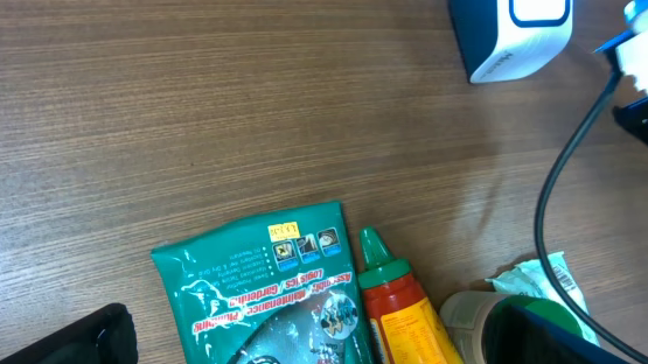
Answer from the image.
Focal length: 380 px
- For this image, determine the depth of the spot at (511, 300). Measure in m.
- Close to 0.262 metres.
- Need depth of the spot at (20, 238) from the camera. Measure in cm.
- Looks like 23.9 centimetres.
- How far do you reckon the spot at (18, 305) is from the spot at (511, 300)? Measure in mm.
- Approximately 325 millimetres.
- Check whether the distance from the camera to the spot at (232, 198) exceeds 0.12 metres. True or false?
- True
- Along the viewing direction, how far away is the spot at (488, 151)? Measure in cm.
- 37.0 centimetres from the camera.
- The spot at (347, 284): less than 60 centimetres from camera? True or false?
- True
